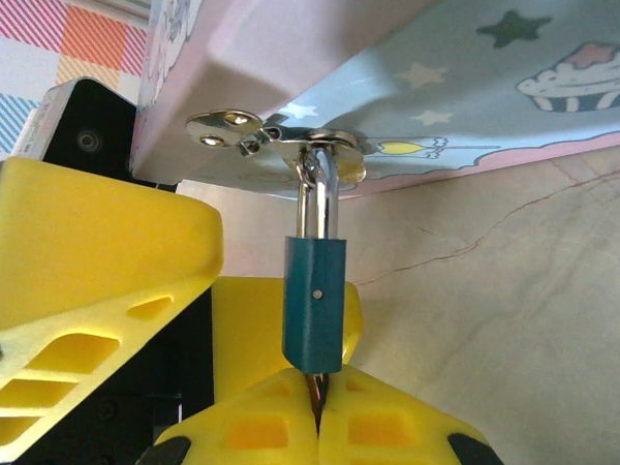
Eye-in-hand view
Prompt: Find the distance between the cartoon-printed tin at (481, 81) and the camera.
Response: 57 millimetres.

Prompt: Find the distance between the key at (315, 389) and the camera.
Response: 77 millimetres.

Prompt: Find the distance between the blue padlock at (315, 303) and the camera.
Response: 76 millimetres.

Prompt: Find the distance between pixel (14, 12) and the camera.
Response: 614 millimetres.

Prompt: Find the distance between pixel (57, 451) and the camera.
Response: 107 millimetres.

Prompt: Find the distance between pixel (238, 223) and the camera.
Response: 265 millimetres.

